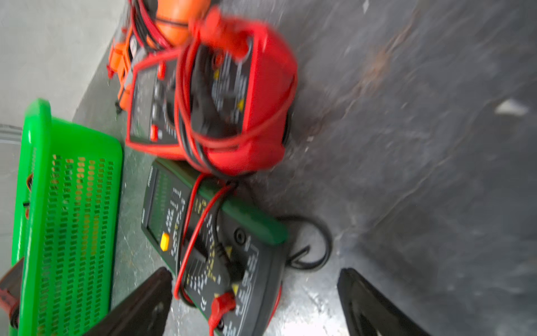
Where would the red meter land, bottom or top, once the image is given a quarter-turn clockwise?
top

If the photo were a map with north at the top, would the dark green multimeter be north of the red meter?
no

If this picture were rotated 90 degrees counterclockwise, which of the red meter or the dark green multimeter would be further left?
the red meter

